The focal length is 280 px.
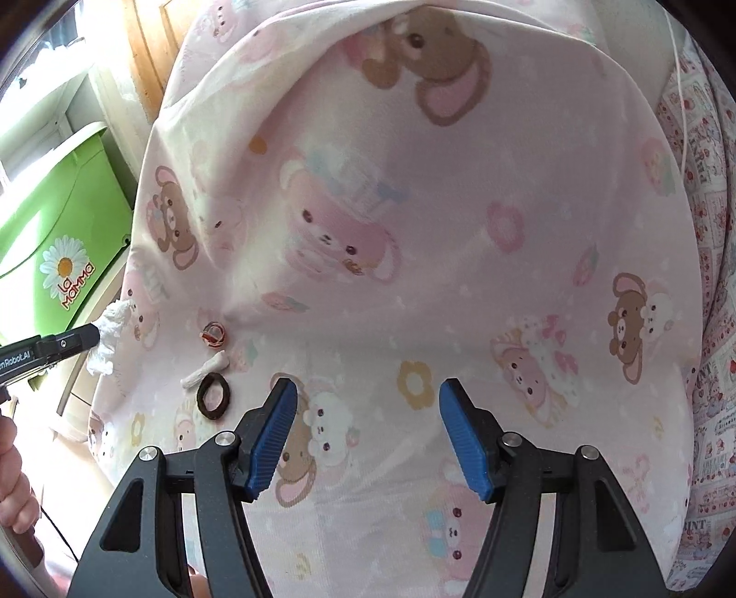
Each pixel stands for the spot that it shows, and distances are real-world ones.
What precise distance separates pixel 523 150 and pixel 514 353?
0.14 metres

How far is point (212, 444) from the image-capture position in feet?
0.23

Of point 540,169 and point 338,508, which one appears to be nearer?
point 540,169

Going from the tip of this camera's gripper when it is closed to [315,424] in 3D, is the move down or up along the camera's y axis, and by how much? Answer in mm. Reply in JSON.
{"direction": "down", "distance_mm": 41}

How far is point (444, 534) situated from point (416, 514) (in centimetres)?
2.1

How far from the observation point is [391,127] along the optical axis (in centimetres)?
8.9

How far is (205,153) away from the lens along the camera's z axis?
4.48 inches

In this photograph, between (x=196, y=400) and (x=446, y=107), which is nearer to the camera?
(x=446, y=107)

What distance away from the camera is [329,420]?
0.18 metres

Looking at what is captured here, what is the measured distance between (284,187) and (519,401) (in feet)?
0.62

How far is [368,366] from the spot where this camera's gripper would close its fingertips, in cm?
6.9

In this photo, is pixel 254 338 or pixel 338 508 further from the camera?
pixel 254 338

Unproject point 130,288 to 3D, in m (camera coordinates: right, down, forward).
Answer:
(-0.236, -0.021, 0.207)

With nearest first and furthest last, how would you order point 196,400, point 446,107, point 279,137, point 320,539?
point 446,107 < point 279,137 < point 320,539 < point 196,400

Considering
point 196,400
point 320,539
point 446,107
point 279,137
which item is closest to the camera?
point 446,107

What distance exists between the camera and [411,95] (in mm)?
78

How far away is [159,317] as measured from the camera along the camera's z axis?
0.767 ft

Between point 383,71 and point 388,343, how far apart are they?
16.7 cm

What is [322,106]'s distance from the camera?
0.290ft

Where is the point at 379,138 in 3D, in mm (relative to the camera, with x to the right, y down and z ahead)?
(5, -66, 94)

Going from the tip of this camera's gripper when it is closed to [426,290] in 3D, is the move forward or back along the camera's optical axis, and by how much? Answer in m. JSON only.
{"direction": "forward", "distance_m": 0.032}

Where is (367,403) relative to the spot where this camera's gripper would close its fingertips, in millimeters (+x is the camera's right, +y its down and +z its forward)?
(-1, 26, 52)

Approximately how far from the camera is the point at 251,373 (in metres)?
0.21

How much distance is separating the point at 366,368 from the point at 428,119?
0.16m

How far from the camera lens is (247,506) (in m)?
0.14

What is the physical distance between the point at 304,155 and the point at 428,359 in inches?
5.86

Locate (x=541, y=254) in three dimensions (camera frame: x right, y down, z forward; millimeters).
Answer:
(88, -28, 122)
